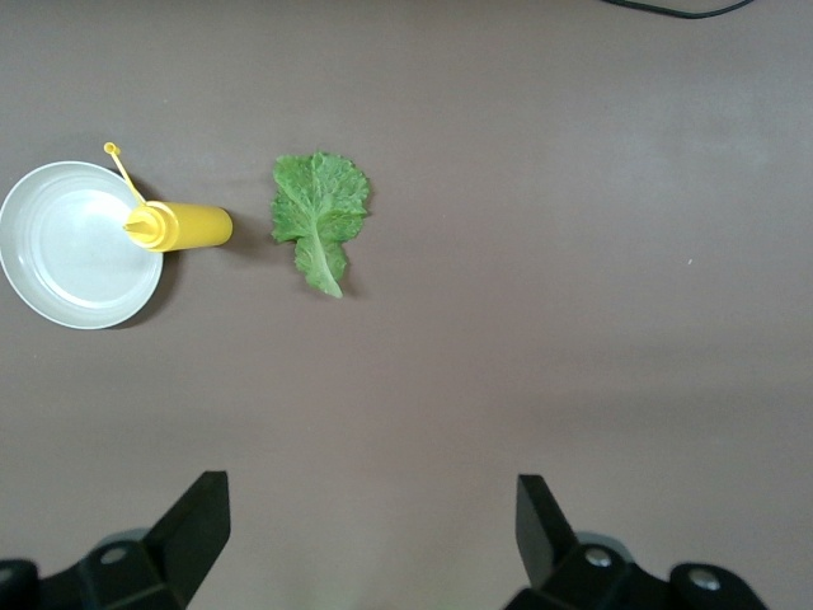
From the camera's spot, on which side of the green lettuce leaf should I tell someone to look for the yellow squeeze bottle at (159, 225), right or left?
left

To approach the green lettuce leaf from the side facing the yellow squeeze bottle at (159, 225), do I come in from the left or right, in the camera view?
left

